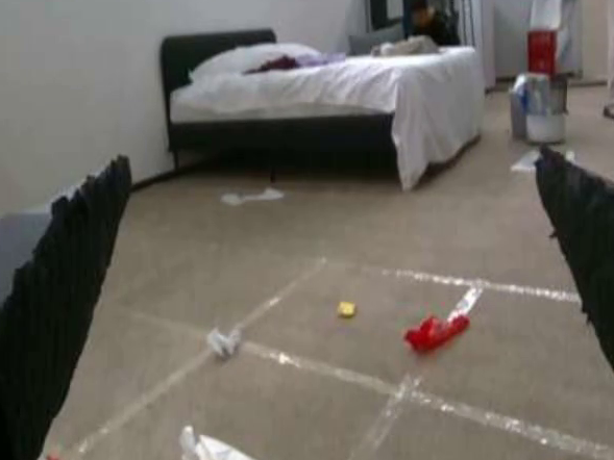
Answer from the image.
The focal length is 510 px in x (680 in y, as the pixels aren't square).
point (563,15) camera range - 4.439 metres
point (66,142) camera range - 3.170 metres
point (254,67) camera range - 3.775 metres
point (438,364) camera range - 1.345 metres
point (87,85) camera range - 3.279 metres
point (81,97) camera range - 3.251 metres
